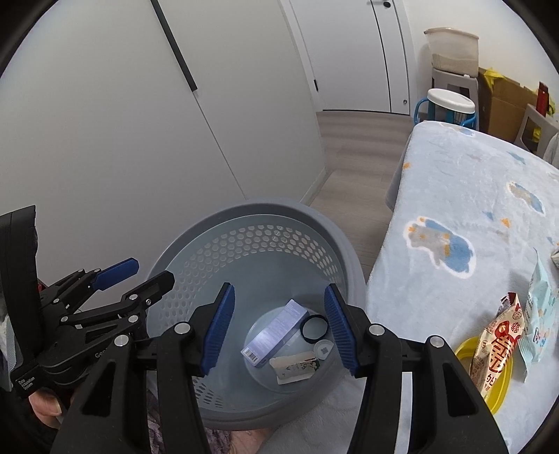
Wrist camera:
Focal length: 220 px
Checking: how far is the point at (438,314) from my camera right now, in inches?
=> 5.4 inches
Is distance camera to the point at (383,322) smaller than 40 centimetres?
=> Yes
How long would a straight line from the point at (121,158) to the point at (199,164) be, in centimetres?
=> 19.4 centimetres
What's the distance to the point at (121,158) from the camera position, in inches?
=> 12.0 inches
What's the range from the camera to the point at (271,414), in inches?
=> 4.3 inches
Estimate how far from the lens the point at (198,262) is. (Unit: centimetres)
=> 30.7 centimetres
